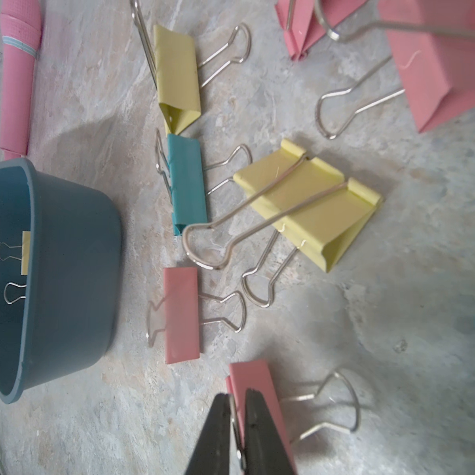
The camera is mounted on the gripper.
Left or right: where is the teal binder clip at pixel (x=183, y=165) relative to the jaws? Answer: left
Left or right: where is the pink binder clip at pixel (x=181, y=297) relative to the jaws? Answer: left
Left or right: where is the yellow binder clip at pixel (x=173, y=65) relative to the jaws? Answer: left
For the gripper to line up with the teal binder clip at pixel (x=183, y=165), what vertical move in the tool frame is needed, in mm? Answer: 60 millimeters up
Give the up/down error between the gripper's forward axis and the yellow binder clip at pixel (x=173, y=65), measured in the wrist camera view. (in mm) Answer: 110 millimeters up
